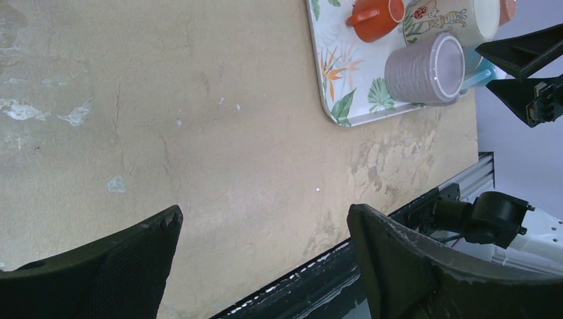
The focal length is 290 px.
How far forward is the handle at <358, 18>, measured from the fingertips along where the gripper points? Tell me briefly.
Around 33.8 cm to go.
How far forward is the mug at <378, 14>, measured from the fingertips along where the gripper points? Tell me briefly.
Around 33.4 cm to go.
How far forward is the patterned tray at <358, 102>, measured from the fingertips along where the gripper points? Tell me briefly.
Around 28.8 cm to go.
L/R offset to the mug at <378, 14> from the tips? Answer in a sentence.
It comes to 13.6 cm to the right.
